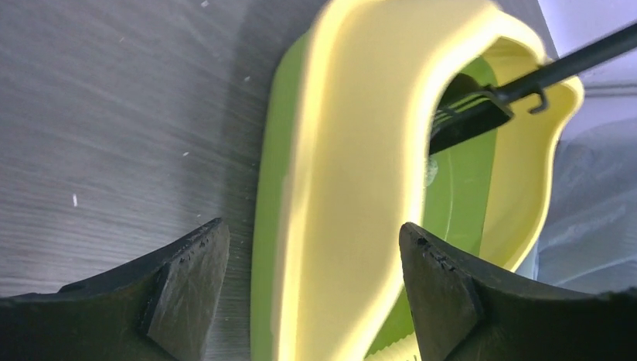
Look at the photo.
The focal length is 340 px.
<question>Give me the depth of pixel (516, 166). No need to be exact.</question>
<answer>334mm</answer>
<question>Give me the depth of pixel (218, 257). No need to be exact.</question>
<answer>130mm</answer>
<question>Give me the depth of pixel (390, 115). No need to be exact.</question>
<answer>164mm</answer>
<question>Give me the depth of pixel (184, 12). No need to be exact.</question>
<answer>217mm</answer>
